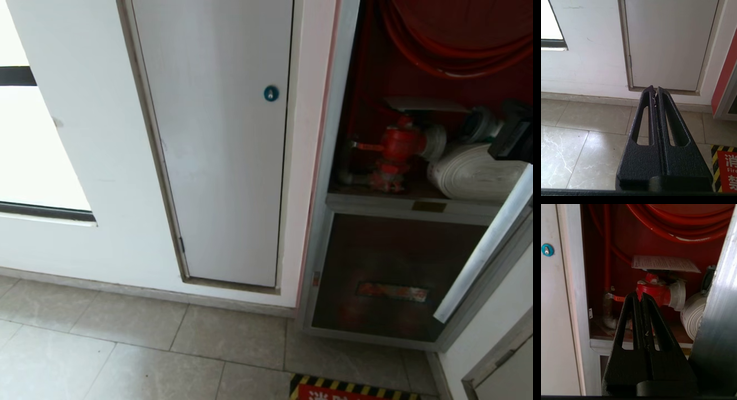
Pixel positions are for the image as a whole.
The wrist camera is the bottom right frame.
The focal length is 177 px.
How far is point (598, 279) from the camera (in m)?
0.622
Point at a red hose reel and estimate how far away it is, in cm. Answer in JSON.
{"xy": [680, 223], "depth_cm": 45.7}
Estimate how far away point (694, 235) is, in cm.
48.8
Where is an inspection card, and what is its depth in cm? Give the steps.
Position in the image: (664, 263)
Opposite edges: (632, 261), (695, 265)
Apparent size = sqrt((695 - 632)^2 + (265 - 261)^2) = 63 px
Physical size: about 18.6 cm
Depth = focal length * physical size / apparent size = 177 * 18.6 / 63 = 52.3 cm
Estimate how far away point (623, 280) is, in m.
0.656
